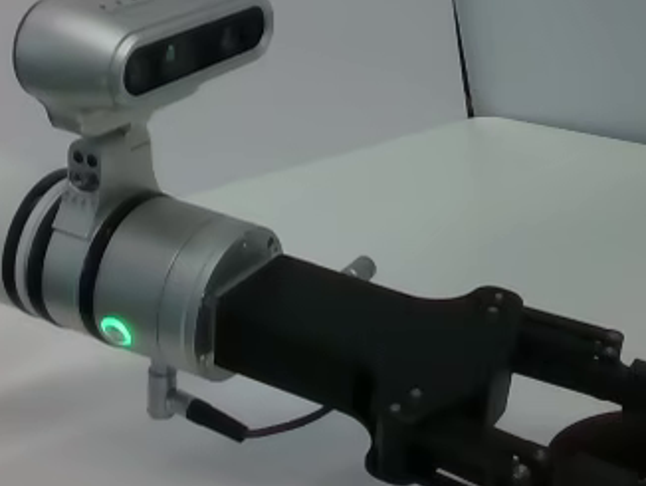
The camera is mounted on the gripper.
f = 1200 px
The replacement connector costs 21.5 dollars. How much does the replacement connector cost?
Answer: The replacement connector costs 21.5 dollars.
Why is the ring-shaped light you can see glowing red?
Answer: It's actually glowing green.
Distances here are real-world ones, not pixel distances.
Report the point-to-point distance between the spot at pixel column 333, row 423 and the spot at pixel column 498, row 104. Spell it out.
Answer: twenty-one inches
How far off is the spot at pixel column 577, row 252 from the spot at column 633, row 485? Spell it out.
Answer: twelve inches
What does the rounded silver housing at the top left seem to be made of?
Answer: It seems to be made of metal with a smooth silver finish.
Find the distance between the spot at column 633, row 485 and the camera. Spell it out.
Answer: fourteen inches
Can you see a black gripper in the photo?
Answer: Yes, there is one.
